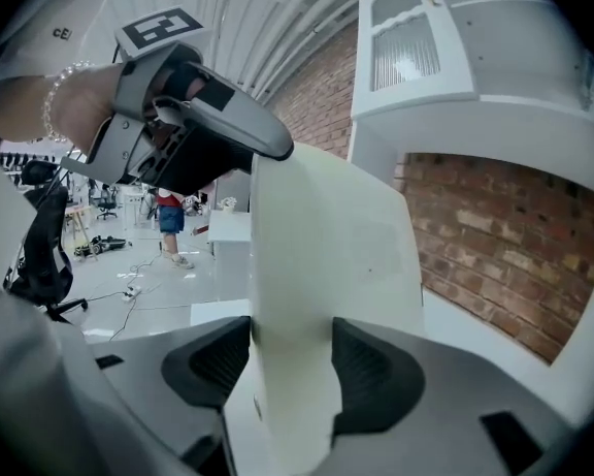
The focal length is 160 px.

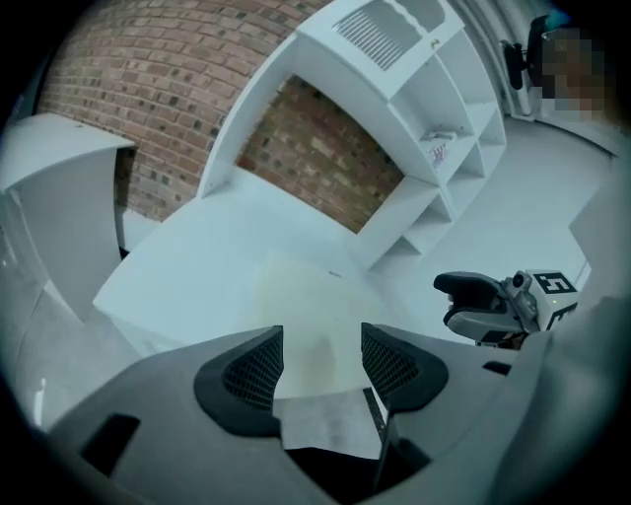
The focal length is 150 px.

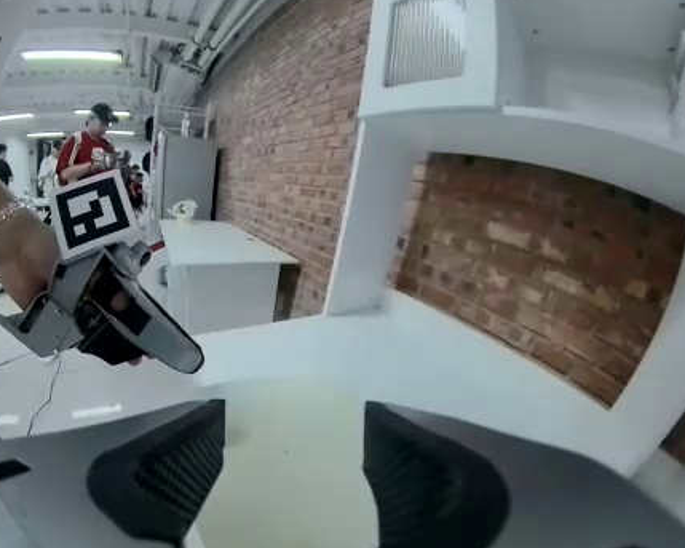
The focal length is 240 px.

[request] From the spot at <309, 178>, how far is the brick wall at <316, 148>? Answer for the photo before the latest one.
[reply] 14 cm
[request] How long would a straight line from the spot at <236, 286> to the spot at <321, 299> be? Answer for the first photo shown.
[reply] 98 cm
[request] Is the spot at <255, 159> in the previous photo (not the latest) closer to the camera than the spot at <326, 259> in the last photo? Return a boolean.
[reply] true
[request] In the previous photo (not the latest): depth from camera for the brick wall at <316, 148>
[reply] 59 cm
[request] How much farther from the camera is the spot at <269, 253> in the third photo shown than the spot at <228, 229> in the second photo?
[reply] 89 cm
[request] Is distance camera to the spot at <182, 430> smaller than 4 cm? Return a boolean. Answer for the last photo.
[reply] false
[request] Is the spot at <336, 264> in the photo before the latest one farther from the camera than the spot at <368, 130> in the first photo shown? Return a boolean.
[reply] true
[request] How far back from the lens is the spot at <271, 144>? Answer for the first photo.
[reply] 10 cm
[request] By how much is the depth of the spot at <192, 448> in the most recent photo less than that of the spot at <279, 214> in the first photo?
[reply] 4 cm
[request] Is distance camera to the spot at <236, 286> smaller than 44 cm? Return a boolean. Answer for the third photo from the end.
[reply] false
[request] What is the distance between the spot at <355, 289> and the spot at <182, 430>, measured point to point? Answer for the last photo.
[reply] 66 cm
